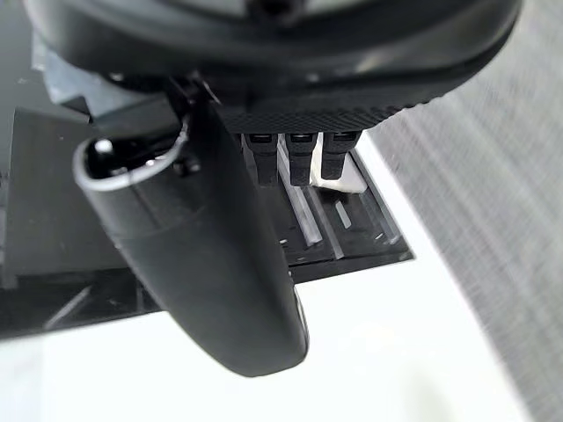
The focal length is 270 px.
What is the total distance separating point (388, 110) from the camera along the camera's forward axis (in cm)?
6.5

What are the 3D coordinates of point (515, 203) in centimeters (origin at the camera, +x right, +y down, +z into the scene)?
(43.2, -2.3, 49.7)

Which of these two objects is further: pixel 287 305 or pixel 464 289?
pixel 464 289

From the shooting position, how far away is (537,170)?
1.569 feet

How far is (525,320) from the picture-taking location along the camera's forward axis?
0.480 metres

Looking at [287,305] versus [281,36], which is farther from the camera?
[287,305]

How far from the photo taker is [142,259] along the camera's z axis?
0.052 m

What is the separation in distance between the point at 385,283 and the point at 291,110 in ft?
1.165

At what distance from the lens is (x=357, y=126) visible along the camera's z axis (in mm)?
77

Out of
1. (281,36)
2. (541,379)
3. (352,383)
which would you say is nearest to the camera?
(281,36)

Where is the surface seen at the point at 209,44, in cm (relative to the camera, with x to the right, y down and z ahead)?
(-1.2, -2.6, 4.1)

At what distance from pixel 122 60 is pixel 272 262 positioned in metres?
0.049

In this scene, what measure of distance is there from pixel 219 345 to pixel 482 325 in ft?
1.953

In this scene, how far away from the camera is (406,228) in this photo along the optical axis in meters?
0.519

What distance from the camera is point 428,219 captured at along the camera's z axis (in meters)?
0.594

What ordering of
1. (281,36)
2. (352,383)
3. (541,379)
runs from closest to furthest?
1. (281,36)
2. (352,383)
3. (541,379)

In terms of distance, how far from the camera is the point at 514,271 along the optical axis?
49.7cm

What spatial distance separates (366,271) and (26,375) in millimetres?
328

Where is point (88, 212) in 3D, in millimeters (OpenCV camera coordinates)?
(-145, -2, 193)

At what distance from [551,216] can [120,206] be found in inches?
25.39

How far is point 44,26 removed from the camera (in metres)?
0.038

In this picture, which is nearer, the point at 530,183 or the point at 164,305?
the point at 164,305
